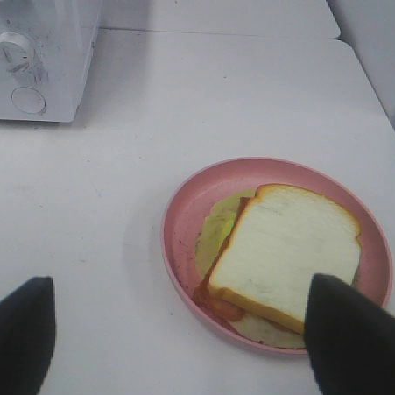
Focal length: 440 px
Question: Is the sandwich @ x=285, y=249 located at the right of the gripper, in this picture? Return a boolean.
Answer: True

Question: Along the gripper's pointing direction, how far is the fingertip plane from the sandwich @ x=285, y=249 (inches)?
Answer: The approach depth from the fingertips to the sandwich @ x=285, y=249 is about 8.9in.

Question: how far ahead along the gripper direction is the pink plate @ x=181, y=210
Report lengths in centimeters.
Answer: The gripper's remaining advance to be level with the pink plate @ x=181, y=210 is 29.5cm.

